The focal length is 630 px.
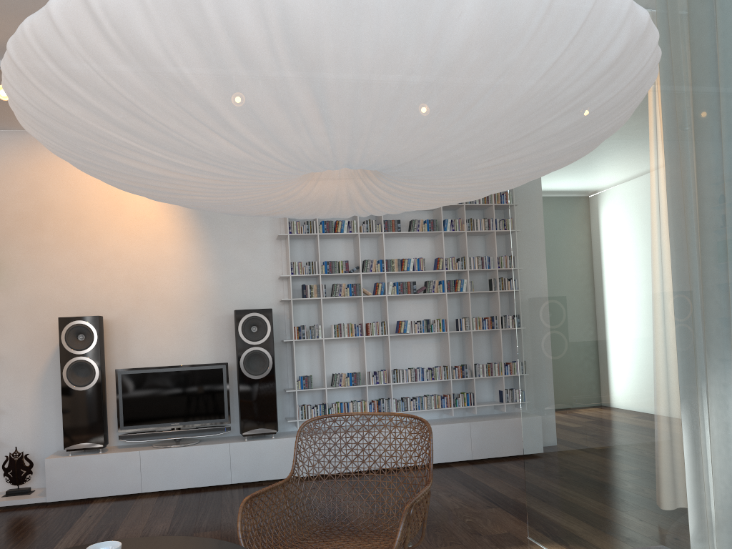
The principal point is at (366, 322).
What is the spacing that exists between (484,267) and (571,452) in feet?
9.18

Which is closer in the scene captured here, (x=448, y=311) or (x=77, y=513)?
(x=77, y=513)

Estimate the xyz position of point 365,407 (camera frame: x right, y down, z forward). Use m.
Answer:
(0.00, 0.69, 5.13)

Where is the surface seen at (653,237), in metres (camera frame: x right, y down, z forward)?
(1.00, -0.29, 2.19)

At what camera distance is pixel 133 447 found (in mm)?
4808

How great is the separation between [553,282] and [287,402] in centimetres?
290

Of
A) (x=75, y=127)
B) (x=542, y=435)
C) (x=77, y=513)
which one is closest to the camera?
(x=75, y=127)

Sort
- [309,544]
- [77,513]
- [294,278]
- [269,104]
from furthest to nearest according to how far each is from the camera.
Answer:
[294,278]
[77,513]
[309,544]
[269,104]

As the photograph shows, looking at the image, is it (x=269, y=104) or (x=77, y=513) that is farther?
(x=77, y=513)

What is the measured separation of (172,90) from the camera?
1.05m

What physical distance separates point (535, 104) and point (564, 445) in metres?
2.02

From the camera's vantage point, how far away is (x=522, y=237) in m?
3.15

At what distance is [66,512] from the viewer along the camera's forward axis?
4.26 metres

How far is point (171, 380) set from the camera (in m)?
4.84

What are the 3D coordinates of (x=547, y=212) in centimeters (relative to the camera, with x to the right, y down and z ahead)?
(83, -50, 290)

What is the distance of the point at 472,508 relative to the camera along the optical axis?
3832 mm

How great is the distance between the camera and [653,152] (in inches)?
85.4

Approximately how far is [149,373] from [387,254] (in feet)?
7.09

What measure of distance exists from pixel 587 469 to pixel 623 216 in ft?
3.49

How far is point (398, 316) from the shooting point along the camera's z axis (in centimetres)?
543

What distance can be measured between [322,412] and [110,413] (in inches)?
64.8

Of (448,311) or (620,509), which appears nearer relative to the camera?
(620,509)

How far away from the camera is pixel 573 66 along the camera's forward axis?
1.10 m
